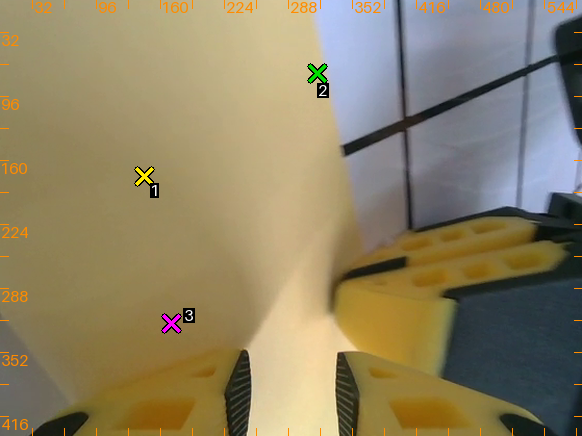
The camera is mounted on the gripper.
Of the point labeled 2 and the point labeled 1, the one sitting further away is the point labeled 2.
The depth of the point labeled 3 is 9.7 centimeters.
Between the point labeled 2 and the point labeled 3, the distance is 7.4 centimeters.
